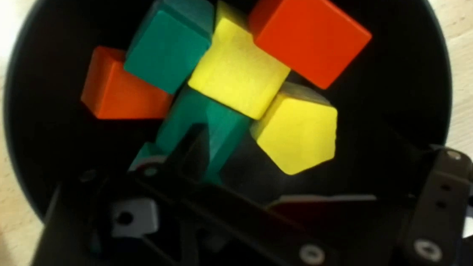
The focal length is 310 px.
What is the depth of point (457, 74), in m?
0.188
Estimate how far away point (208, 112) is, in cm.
14.6
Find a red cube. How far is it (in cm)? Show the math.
Pixel: (315, 33)
Opposite edges: (281, 61), (328, 0)
Size in pixels = sqrt((328 - 281)^2 + (61 - 0)^2) = 77 px
Actual size ≈ 2.9 cm
Distance from the camera = focal length * actual size / size in pixels = 310 * 2.9 / 77 = 11.7 cm
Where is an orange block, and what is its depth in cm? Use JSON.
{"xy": [126, 92], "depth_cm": 13.9}
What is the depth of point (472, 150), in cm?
20.9
